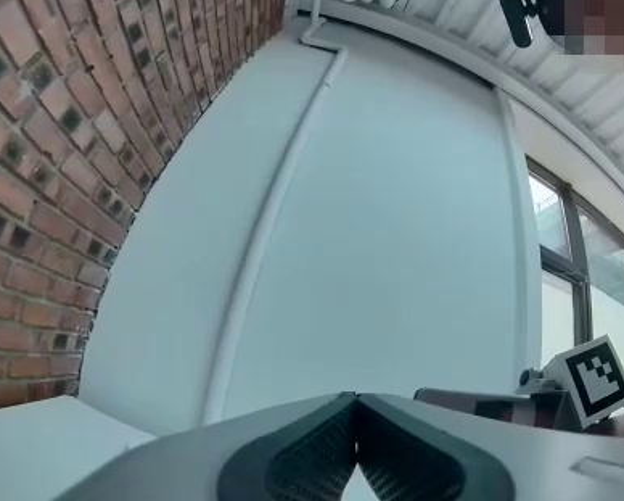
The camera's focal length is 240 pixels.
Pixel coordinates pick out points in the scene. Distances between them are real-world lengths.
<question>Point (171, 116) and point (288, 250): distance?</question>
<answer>distance from point (171, 116) to point (288, 250) is roughly 54.3 cm</answer>
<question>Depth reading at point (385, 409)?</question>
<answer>Seen from the camera, point (385, 409) lies at a depth of 8.2 cm.</answer>
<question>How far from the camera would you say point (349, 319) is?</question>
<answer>In camera coordinates, point (349, 319) has a depth of 59.7 cm.</answer>
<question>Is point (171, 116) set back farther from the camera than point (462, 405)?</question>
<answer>Yep</answer>
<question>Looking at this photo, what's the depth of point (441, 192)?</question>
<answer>In this image, the depth of point (441, 192) is roughly 77.0 cm.</answer>
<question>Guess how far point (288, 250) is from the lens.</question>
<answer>The distance between the camera and point (288, 250) comes out to 65.1 cm.</answer>
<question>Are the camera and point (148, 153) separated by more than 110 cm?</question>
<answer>Nope</answer>
